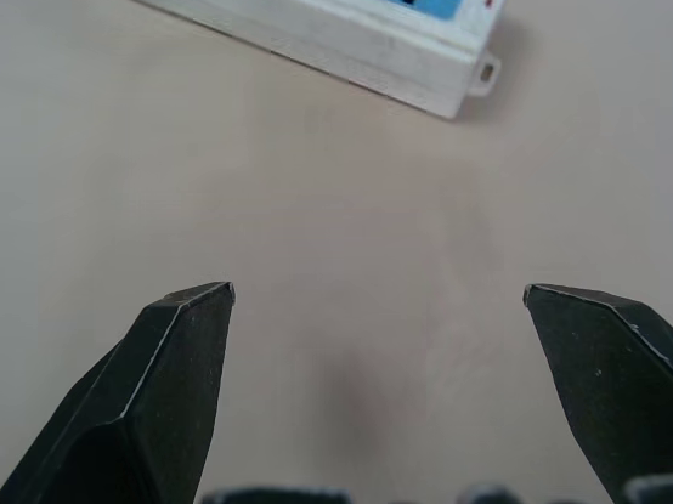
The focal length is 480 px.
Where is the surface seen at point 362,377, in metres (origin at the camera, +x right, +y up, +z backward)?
(0.008, -0.040, -0.155)

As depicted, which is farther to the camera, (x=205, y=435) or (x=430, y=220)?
(x=430, y=220)

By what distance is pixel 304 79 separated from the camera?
7.92 inches

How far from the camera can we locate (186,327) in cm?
7.6

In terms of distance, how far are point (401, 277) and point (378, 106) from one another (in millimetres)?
75

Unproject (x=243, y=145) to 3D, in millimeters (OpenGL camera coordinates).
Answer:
(-36, 42, -187)

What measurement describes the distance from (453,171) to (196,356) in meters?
0.140

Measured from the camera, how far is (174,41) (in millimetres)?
205

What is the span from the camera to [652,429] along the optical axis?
6.5 cm

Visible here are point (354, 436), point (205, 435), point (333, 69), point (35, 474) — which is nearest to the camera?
point (35, 474)

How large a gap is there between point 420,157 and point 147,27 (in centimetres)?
13.0

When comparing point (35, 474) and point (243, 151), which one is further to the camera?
point (243, 151)

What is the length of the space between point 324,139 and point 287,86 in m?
0.029

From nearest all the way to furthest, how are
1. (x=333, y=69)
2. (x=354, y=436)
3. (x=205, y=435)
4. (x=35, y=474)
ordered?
(x=35, y=474), (x=205, y=435), (x=354, y=436), (x=333, y=69)

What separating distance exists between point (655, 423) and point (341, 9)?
6.54 inches

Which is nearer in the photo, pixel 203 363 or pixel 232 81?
pixel 203 363

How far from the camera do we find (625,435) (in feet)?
0.229

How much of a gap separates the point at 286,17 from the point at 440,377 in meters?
0.149

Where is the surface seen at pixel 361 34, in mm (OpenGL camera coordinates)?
(10, 83, -183)

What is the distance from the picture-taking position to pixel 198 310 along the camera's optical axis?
8.3 centimetres

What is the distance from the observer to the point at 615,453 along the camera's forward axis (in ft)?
0.236

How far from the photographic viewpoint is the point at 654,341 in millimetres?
67

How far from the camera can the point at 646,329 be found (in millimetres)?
70
